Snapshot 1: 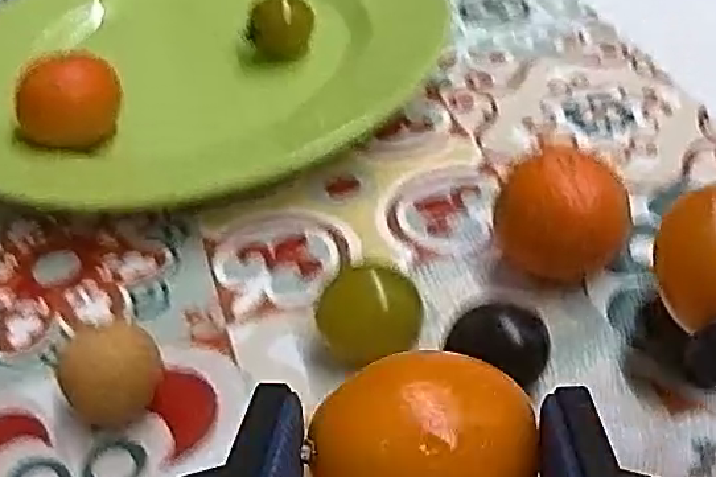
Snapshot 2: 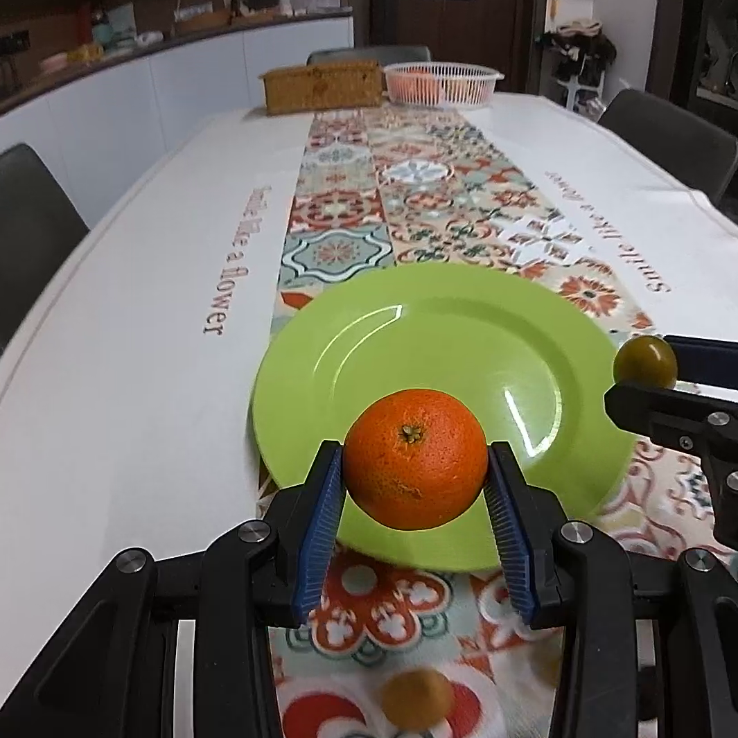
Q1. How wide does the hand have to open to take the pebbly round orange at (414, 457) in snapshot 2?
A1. My estimate is 3.8 cm.

